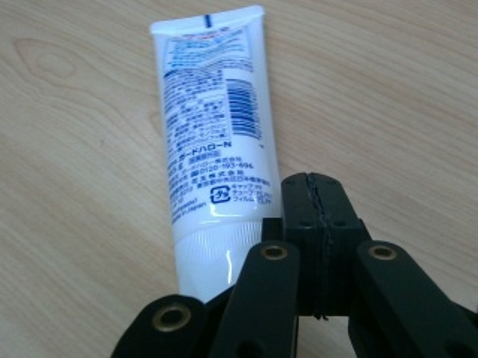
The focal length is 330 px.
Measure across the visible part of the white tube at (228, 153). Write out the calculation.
Physical size ≈ 4.4 cm
Edges: (168, 160), (273, 149)
Size in the image = √((273 − 168)² + (160 − 149)²) = 106 px
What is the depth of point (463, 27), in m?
0.180
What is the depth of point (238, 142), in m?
0.128
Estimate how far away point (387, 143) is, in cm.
15.2
